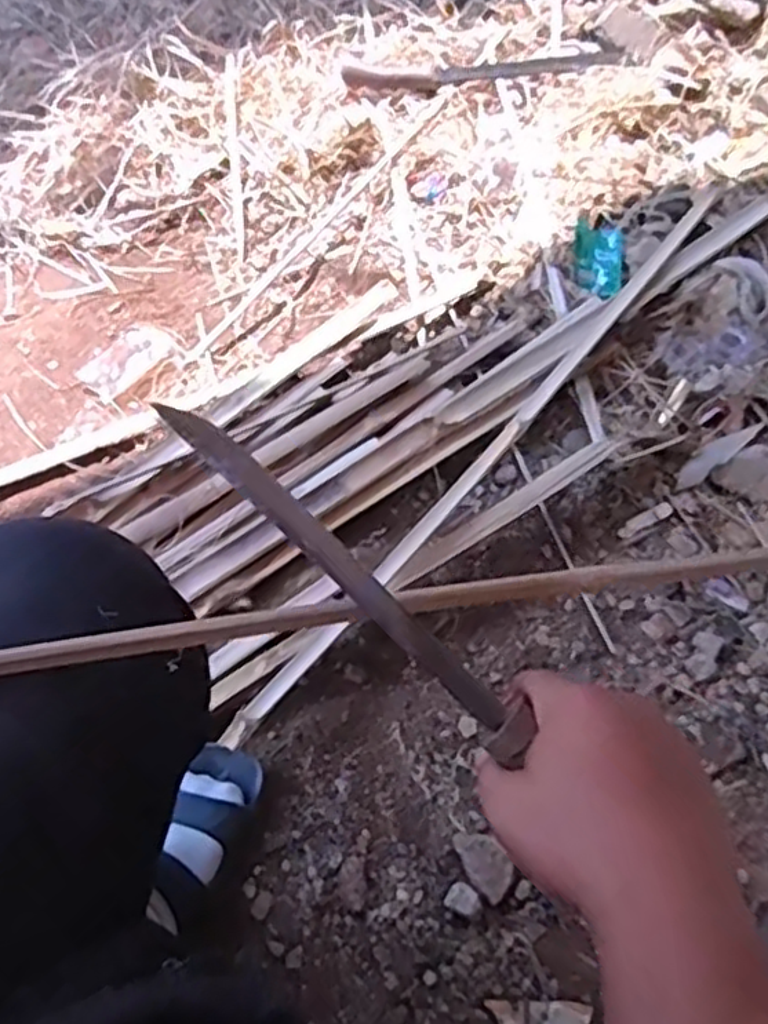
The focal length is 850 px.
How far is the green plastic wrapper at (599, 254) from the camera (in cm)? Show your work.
Endpoints: (600, 223), (600, 298)
Physical span: about 9.3 cm
Span in the image = 298 - 223 = 75 px
Distance from the camera = focal length * physical span / span in the image = 850 * 9.3 / 75 = 105.4 cm
